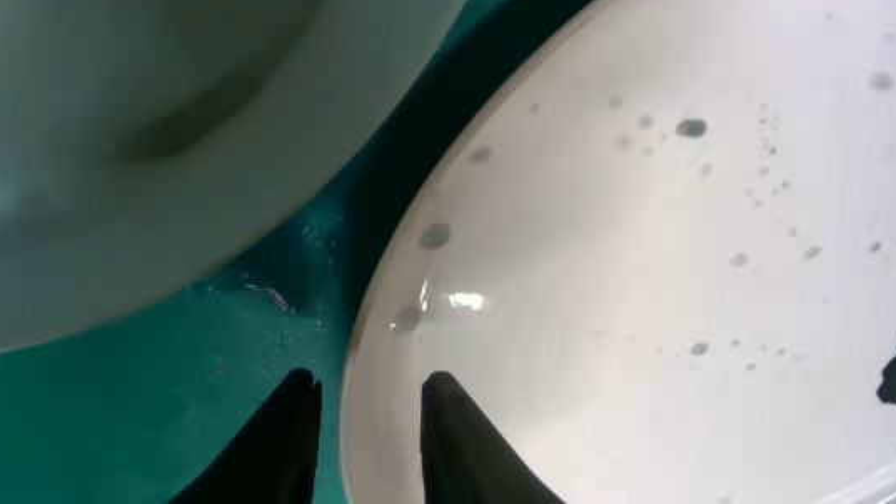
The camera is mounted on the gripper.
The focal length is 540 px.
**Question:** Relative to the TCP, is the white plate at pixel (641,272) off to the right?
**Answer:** yep

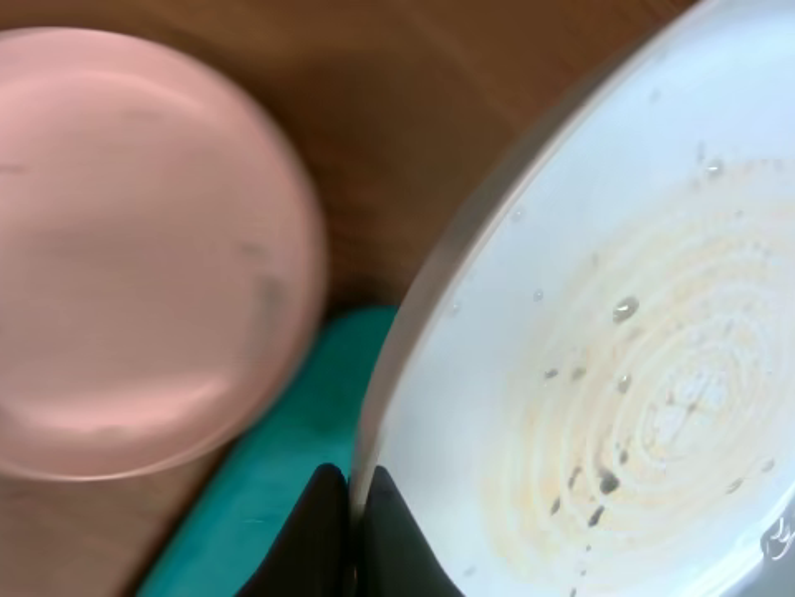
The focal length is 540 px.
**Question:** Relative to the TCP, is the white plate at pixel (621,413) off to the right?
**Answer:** yep

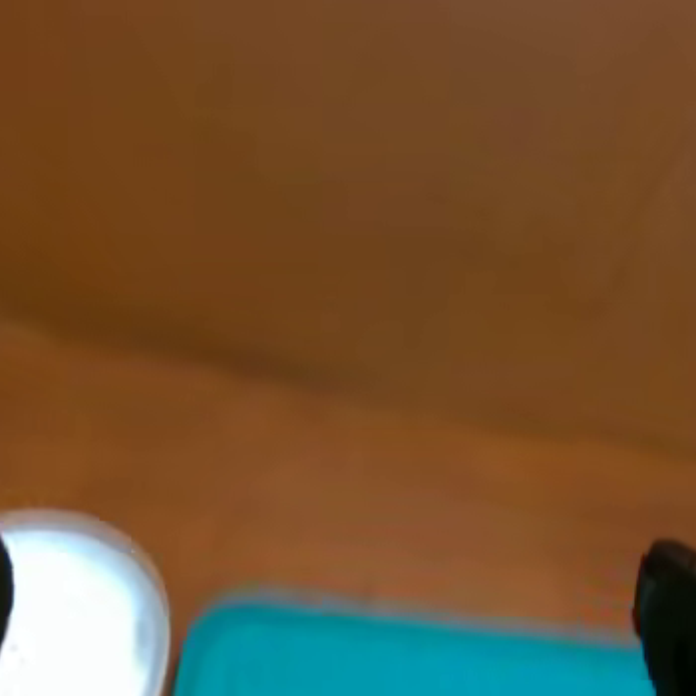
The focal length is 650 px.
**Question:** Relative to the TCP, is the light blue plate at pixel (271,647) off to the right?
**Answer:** nope

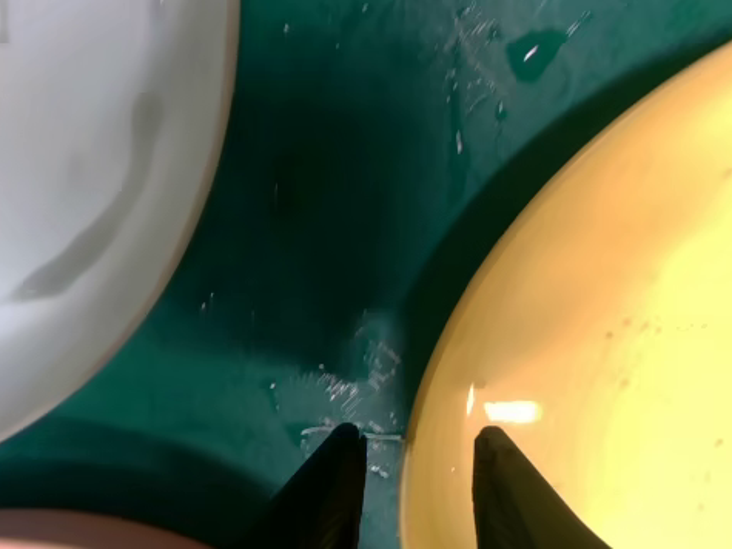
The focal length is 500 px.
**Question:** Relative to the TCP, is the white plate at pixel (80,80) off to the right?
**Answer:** nope

